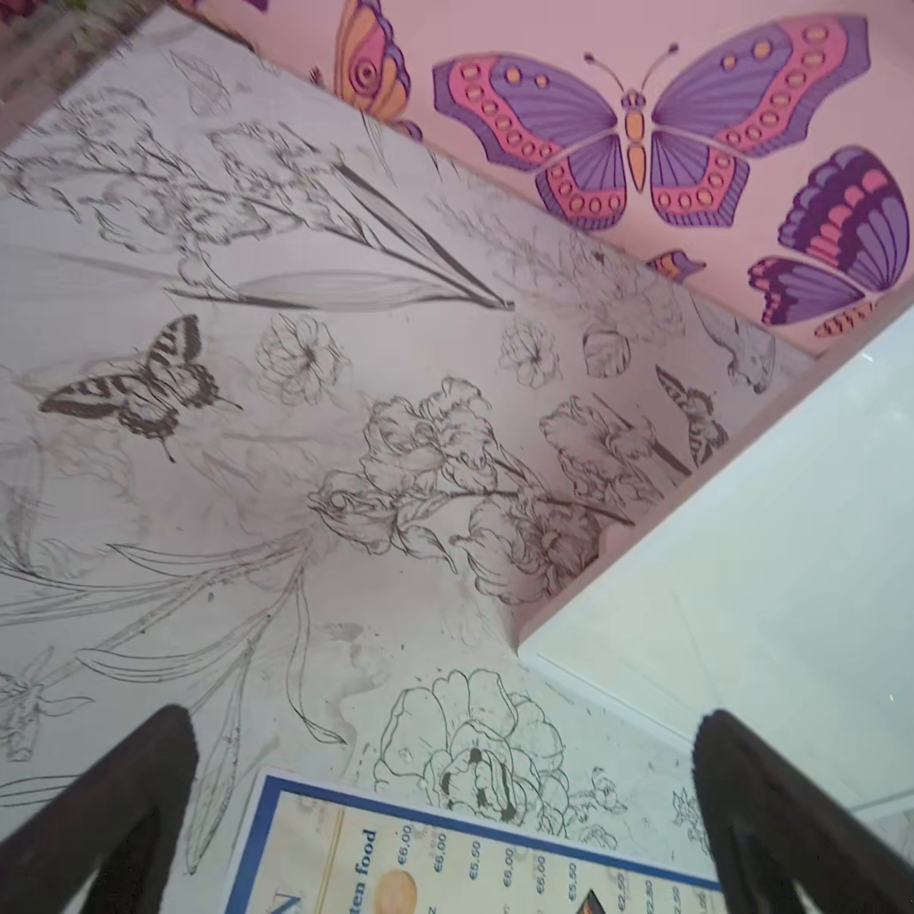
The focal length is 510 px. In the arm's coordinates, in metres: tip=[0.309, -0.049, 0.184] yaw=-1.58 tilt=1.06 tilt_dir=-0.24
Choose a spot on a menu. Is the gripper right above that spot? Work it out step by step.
Menu: pixel (338, 851)
Spot straight below the gripper: (302, 764)
Error right in the picture ≈ 0.020 m
Error up in the picture ≈ -0.031 m
Picture right, in the arm's axes = (cos(yaw), sin(yaw)) = (cos(-1.58), sin(-1.58)) = (-0.009, -1.000)
Picture up, in the arm's axes = (-sin(yaw), cos(yaw)) = (1.000, -0.009)
Move = error right × picture right + error up × picture up = 0.020 × (-0.009, -1.000) + (-0.031) × (1.000, -0.009) = (-0.031, -0.020) m
New position = tip + move = (0.309, -0.049) + (-0.031, -0.020) = (0.278, -0.069) m
Length of the move = √((-0.031)² + (-0.020)²) = 0.037 m
Lined up (within 0.02 m)? 0.037 ≥ 0.02, so no
